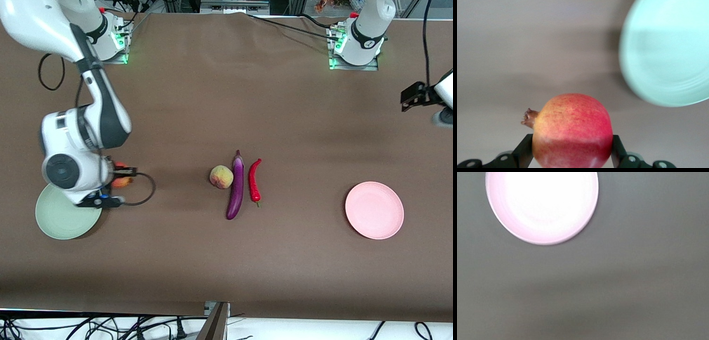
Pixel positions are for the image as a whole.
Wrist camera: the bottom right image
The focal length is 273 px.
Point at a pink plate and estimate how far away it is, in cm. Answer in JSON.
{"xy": [541, 183], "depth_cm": 48.6}
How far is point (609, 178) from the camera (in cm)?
49.1
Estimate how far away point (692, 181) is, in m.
0.49
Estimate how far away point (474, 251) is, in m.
0.53
